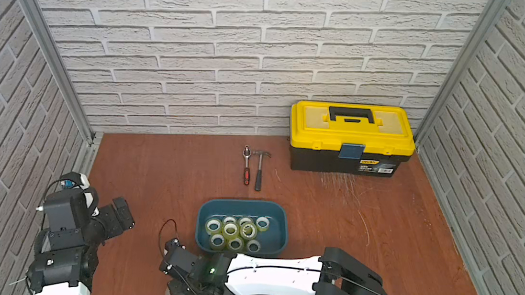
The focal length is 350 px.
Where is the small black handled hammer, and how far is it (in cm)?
(262, 153), 117.3 cm
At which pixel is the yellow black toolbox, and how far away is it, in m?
(371, 139), 1.004 m
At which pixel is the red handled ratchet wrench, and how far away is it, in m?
(247, 151), 1.167 m
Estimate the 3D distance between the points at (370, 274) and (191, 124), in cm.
84.8
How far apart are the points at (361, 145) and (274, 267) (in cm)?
56.6
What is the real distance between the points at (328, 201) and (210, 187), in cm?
36.6
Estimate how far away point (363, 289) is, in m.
0.539
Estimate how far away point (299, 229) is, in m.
1.001
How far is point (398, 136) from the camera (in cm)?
100.3
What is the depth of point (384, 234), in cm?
99.3
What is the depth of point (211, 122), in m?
1.232
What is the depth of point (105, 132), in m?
1.260
